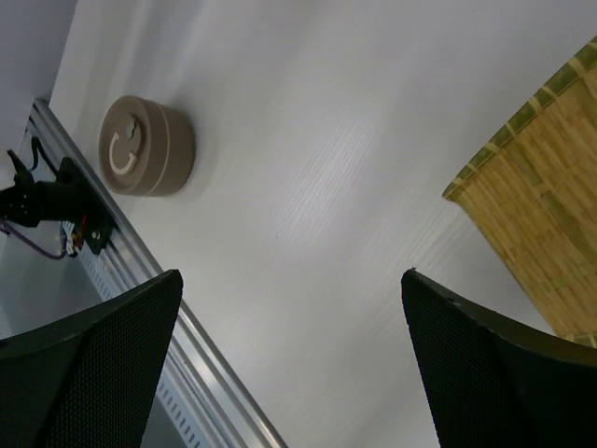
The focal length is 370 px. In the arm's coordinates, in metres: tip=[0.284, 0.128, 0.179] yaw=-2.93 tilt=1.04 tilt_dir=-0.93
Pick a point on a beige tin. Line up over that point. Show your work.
Beige tin: pixel (145, 146)
Going straight down, the gripper lands at: (412, 258)
Offset right in the image ≈ -0.279 m
Offset up in the image ≈ 0.114 m
Image right, in the arm's axes = (cos(yaw), sin(yaw)) = (cos(-2.93), sin(-2.93)) = (-0.978, -0.210)
Image up, in the arm's axes = (-sin(yaw), cos(yaw)) = (0.210, -0.978)
Move = offset right * image right + offset up * image up = -0.279 * (-0.978, -0.210) + 0.114 * (0.210, -0.978) = (0.297, -0.053) m
Goal = tip + move = (0.284, 0.128) + (0.297, -0.053) = (0.581, 0.075) m
Length of the move = sqrt(0.297^2 + (-0.053)^2) = 0.302 m
Lined up already (within 0.02 m)? 0.302 >= 0.02, so no
